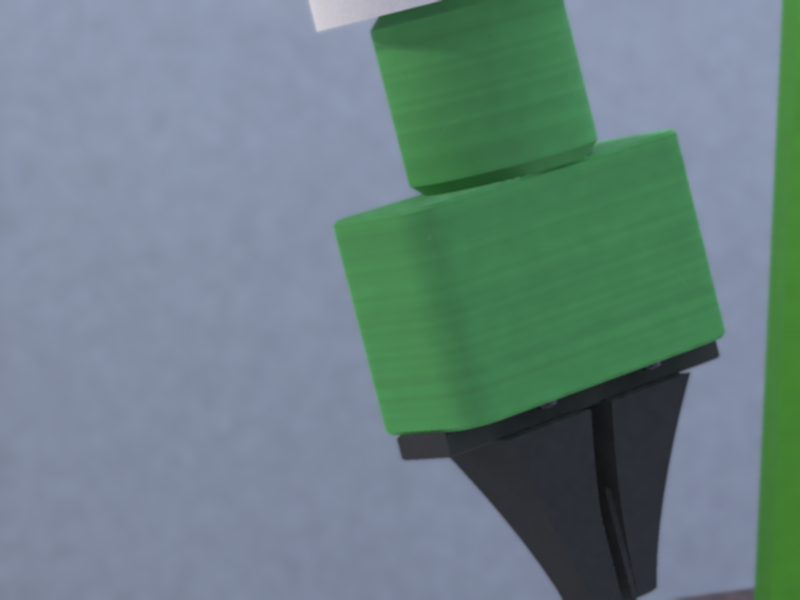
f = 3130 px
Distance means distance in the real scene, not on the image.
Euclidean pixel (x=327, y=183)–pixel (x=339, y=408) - 1.0 ft
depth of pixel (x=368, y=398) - 13.9 ft
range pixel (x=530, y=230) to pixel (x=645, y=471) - 0.2 ft
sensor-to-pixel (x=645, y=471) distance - 2.5 ft
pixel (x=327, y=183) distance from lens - 13.6 ft
